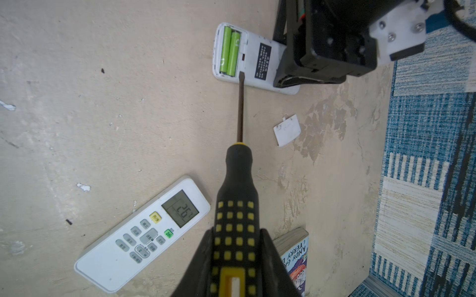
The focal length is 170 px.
Prompt: How wide does the white remote at (111, 261) measure?
a: 8cm
b: 5cm
Response: b

